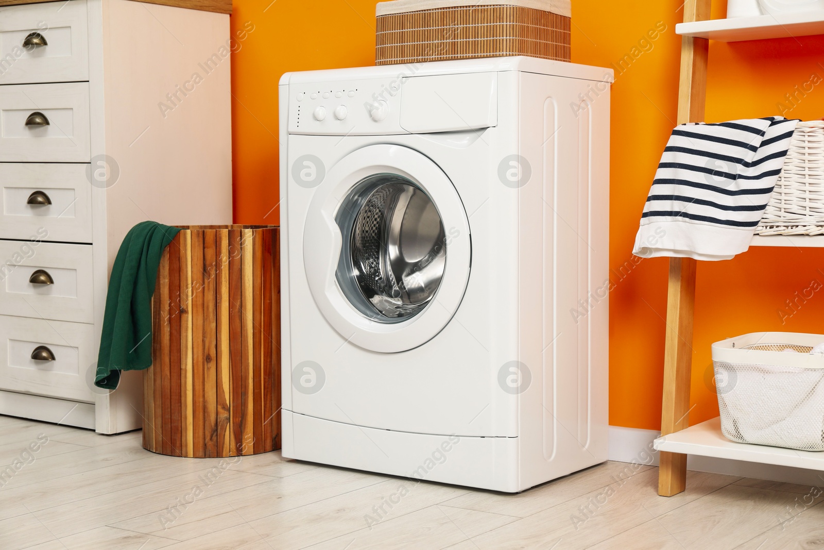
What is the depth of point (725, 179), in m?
4.361
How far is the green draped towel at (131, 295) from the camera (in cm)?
475.9
